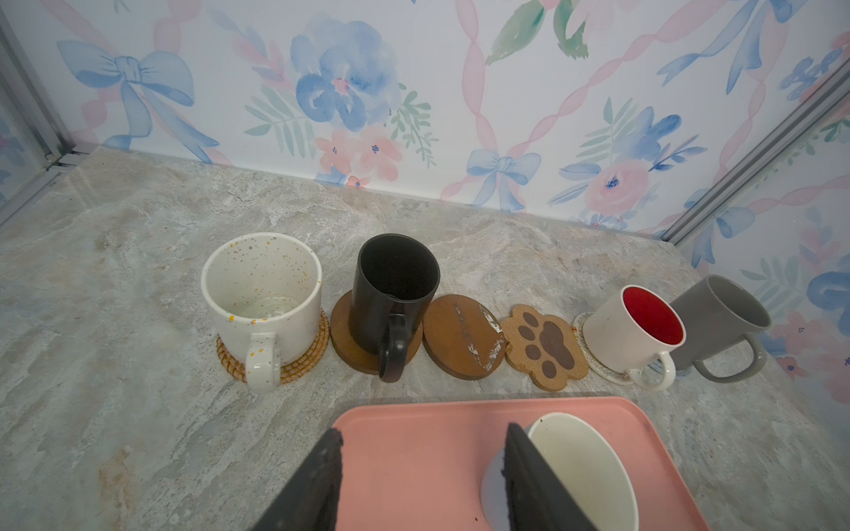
Query: If you covered the left half of this photo with your hand, would most of the speckled cream cup located at (264,266) still be visible?
Result: no
Query: In a horizontally flipped copy of this image, which side of the black cup located at (396,275) would the speckled cream cup located at (264,266) be on, right or left?
Result: right
